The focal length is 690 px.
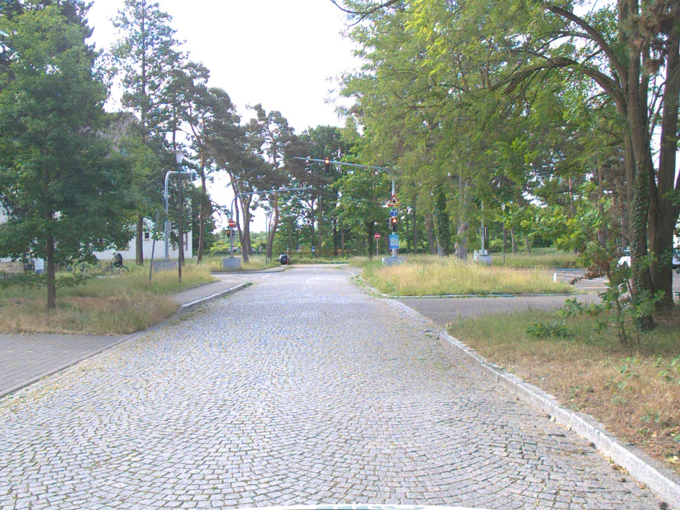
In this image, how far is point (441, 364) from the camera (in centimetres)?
975

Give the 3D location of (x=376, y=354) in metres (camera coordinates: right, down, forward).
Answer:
(0.56, 1.45, 10.49)

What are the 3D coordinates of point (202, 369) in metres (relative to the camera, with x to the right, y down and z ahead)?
(-1.86, 1.47, 9.26)

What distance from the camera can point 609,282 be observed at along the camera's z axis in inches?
344

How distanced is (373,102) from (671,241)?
22.5ft

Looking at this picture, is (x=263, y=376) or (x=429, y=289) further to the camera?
(x=429, y=289)

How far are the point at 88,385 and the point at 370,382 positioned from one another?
11.5 ft

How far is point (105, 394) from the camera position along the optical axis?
25.3 ft

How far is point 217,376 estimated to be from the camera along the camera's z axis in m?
8.69

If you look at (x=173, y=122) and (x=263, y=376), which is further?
(x=173, y=122)

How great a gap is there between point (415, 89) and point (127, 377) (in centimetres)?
735

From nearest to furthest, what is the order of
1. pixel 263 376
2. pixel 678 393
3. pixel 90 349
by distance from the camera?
pixel 678 393, pixel 263 376, pixel 90 349

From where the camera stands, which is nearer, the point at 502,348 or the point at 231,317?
the point at 502,348

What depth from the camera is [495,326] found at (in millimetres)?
11469

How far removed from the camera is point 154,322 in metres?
15.3

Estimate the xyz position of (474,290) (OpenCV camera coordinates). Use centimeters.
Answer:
(472, 117, 2418)

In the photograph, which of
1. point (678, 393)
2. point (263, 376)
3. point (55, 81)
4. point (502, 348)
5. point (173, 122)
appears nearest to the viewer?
point (678, 393)

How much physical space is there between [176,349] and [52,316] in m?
6.01

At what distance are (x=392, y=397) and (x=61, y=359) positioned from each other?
6117 millimetres

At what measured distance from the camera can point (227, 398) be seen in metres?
7.19

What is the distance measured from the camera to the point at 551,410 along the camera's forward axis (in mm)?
6845

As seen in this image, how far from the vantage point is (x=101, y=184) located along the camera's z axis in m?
16.7

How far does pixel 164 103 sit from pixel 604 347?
176 ft
